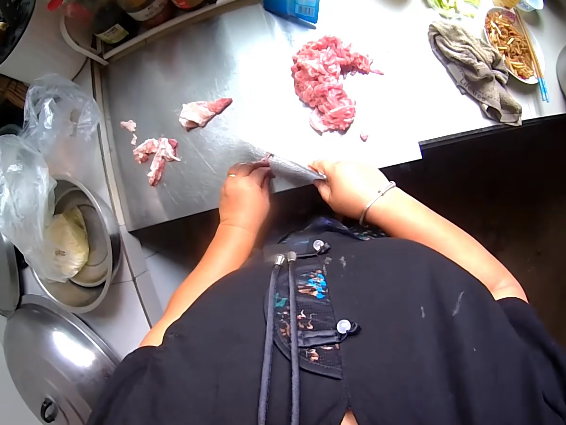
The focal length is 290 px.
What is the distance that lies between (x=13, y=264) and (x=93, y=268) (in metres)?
0.300

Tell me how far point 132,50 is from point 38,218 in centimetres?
40.8

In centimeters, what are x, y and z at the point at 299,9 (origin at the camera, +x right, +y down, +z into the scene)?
(3.5, -36.9, 43.7)

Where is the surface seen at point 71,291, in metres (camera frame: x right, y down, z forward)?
(-0.438, 0.164, 0.473)

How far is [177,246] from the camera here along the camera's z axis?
0.700 m

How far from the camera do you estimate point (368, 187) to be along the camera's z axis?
352mm

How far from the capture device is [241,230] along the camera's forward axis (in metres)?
0.422

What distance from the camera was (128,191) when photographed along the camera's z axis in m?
0.552

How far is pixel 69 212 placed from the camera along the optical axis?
48.5 cm

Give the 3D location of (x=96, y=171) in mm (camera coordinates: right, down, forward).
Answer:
(-371, -83, 494)

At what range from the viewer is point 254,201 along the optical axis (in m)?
0.430

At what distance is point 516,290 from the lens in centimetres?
25.4

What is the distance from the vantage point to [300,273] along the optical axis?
0.246 metres

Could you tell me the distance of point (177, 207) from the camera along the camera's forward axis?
526mm
